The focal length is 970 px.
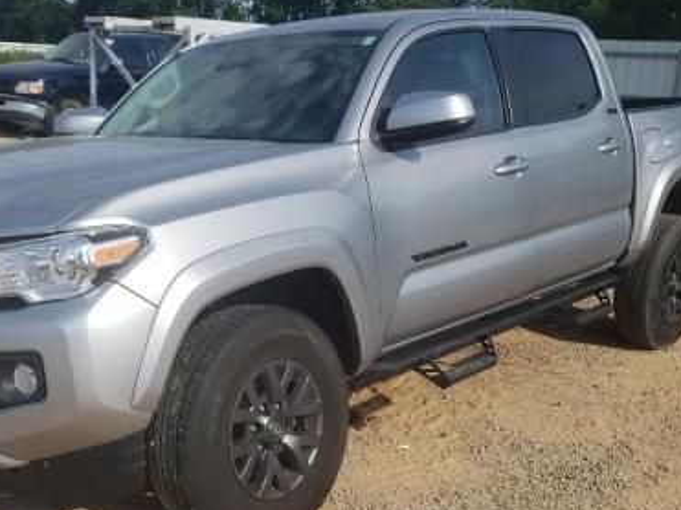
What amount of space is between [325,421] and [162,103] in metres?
1.86

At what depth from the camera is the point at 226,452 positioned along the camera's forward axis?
9.89ft

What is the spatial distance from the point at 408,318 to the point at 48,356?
1.59 m

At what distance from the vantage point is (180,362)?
9.69ft

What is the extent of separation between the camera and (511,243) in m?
4.33

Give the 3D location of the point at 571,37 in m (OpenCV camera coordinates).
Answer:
(1.19, -1.12, 5.23)

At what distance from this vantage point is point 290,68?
4.12 meters

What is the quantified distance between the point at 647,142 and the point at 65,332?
3681 millimetres

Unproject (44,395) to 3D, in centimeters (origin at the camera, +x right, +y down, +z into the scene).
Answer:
(-83, 39, 266)

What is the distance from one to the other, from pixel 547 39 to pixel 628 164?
77 cm

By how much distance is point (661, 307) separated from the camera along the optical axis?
5605 millimetres

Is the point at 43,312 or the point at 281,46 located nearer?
the point at 43,312

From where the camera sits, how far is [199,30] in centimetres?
1562

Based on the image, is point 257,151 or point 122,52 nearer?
point 257,151

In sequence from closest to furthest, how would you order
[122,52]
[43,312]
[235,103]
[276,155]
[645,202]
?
[43,312] < [276,155] < [235,103] < [645,202] < [122,52]

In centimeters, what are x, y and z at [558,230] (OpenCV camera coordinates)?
(101, -11, 465)

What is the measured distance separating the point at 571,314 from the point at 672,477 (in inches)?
60.4

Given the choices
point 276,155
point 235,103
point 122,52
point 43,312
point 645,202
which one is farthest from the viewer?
point 122,52

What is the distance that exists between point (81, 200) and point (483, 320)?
2110mm

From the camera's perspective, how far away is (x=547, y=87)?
484cm

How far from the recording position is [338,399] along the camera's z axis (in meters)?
3.41

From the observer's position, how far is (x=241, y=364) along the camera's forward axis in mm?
3023

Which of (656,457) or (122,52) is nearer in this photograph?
(656,457)
